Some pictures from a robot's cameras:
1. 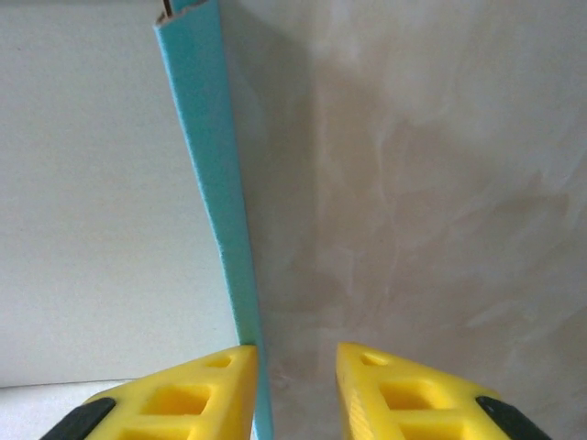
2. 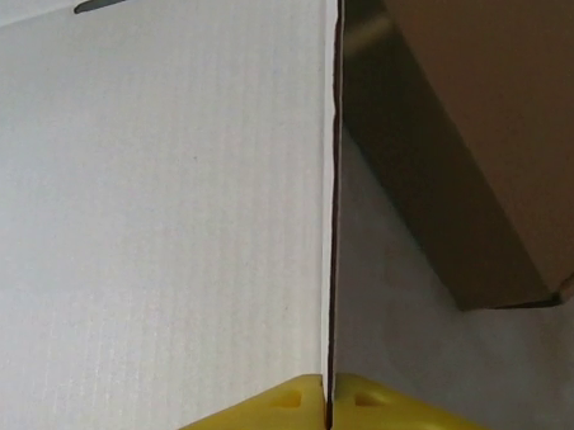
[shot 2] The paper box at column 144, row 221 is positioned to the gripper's left.
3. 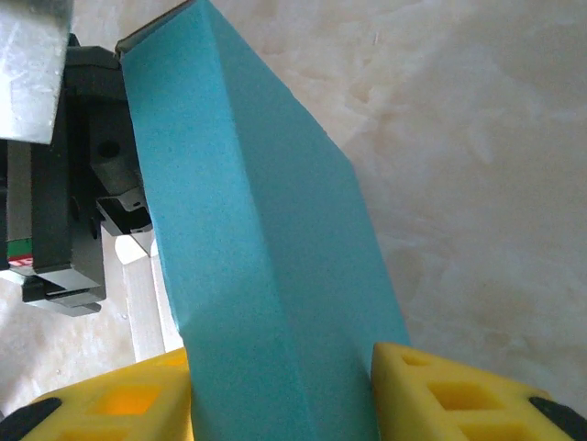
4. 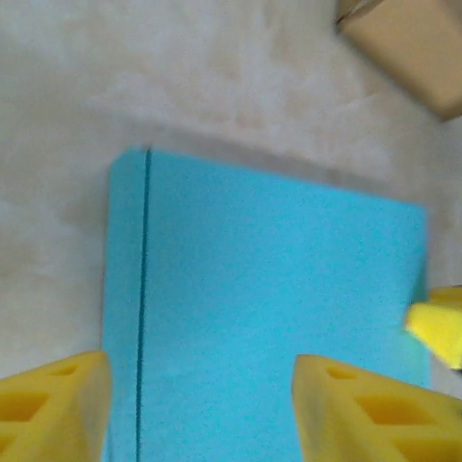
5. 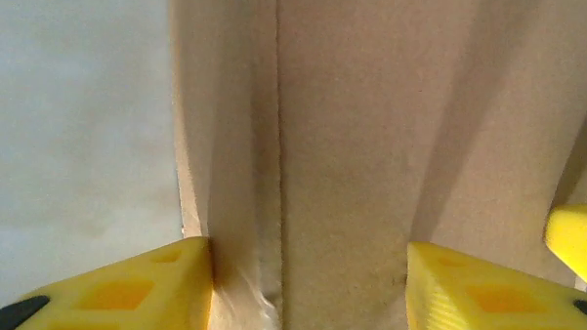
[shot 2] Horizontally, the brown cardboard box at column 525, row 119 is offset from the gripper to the right.
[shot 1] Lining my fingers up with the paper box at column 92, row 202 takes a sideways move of five centimetres to the left.
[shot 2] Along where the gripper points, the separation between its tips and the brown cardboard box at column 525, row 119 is twelve centimetres.
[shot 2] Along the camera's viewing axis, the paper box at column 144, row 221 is fourteen centimetres out.
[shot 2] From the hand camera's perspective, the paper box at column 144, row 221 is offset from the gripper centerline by one centimetre up.
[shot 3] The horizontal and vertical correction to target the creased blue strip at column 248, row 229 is one centimetre to the left and four centimetres up.
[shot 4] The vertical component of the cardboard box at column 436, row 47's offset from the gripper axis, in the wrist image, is seven centimetres up.
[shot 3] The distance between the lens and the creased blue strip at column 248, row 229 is seven centimetres.
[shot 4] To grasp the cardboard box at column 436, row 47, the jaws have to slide right.
